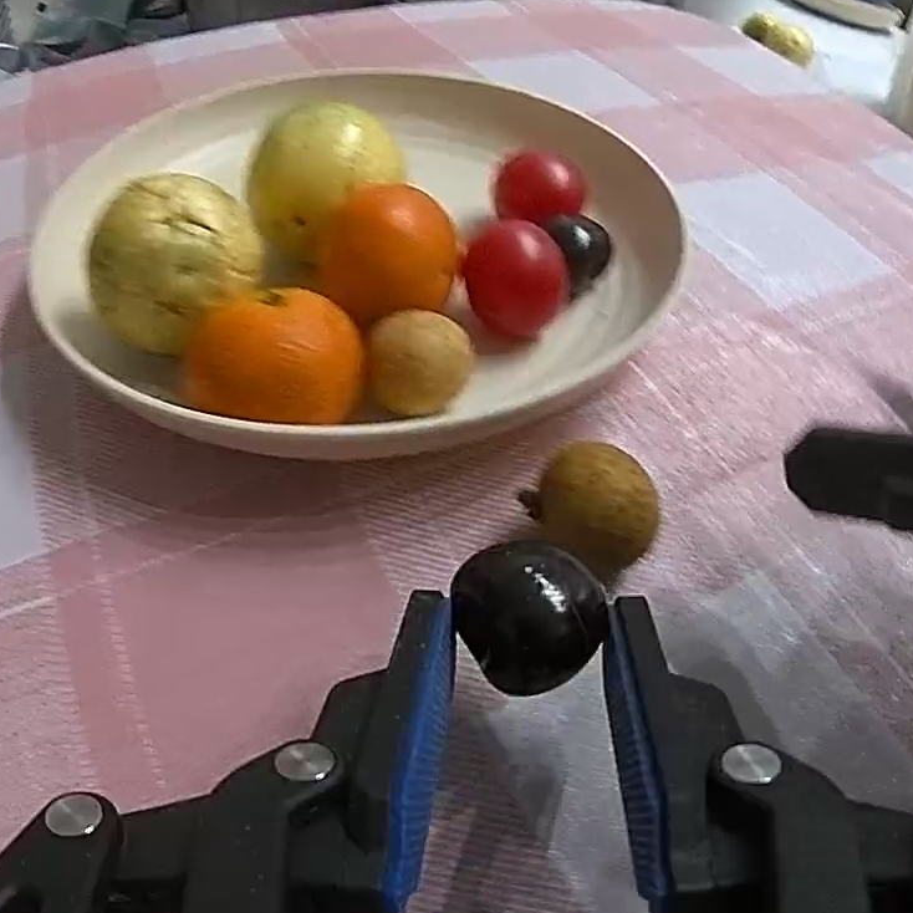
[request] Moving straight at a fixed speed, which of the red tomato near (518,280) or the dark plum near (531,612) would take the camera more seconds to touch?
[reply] the red tomato
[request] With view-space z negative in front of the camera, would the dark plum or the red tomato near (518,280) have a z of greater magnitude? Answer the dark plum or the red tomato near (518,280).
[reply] the red tomato
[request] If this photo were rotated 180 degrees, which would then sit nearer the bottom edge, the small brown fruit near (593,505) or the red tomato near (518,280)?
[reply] the red tomato
